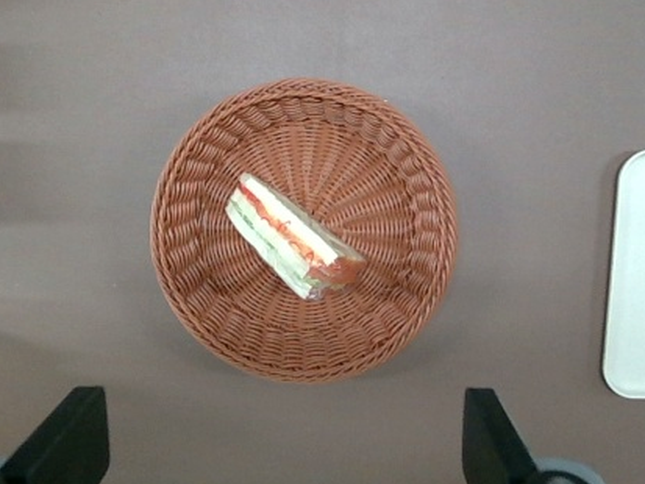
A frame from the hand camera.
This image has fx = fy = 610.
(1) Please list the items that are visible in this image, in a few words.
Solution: Sandwich, woven basket, white object edge, gripper fingers
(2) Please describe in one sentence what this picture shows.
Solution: A wrapped sandwich lies in a round, brown woven basket on a grey surface, with two dark gripper fingers at the bottom and part of a white object at the right edge.
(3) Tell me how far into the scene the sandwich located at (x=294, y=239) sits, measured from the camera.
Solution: 53 centimetres
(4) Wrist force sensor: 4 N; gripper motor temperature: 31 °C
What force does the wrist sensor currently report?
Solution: The wrist force sensor reports 4 N.
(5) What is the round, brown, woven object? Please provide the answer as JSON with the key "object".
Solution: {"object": "basket"}
